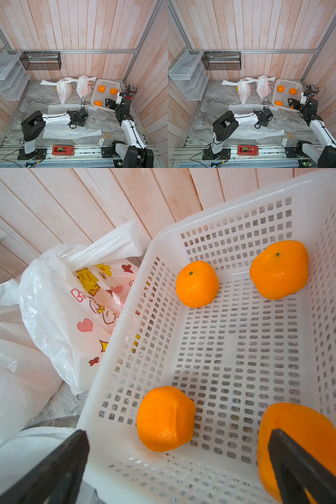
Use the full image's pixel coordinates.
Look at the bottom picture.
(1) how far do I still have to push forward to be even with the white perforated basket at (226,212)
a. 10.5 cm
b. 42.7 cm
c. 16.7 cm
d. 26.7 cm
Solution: d.
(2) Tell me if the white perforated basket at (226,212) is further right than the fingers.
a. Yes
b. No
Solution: a.
